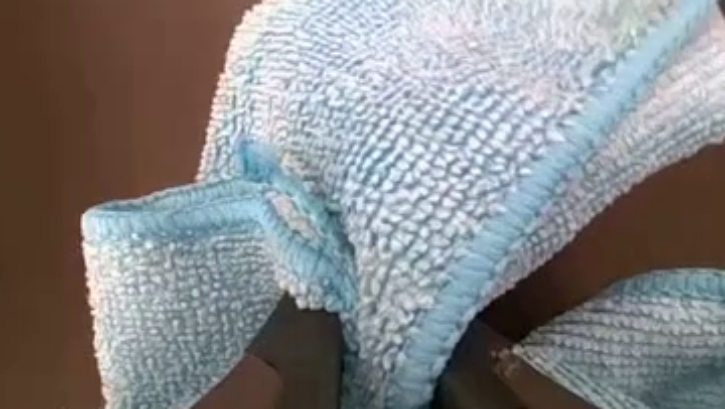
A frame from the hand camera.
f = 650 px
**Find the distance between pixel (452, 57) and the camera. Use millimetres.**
111 millimetres

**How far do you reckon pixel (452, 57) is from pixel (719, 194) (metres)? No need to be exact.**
0.13 metres

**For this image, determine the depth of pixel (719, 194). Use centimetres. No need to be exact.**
20 centimetres

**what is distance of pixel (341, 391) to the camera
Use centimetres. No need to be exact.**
7 centimetres

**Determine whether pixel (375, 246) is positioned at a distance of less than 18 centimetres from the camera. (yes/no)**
yes

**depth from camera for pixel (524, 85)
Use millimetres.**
104 millimetres

